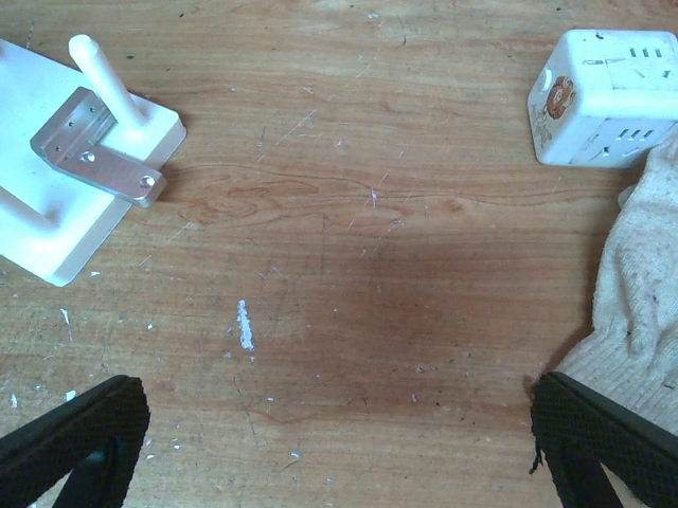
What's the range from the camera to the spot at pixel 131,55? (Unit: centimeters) 29.2 centimeters
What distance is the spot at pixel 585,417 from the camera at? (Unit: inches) 2.9 inches
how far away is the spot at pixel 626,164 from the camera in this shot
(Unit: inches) 9.5 inches
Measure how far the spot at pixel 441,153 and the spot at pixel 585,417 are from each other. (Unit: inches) 8.0 inches
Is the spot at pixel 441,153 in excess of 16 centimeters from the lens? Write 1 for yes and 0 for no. 1
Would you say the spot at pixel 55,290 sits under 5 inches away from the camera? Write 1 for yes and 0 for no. 0
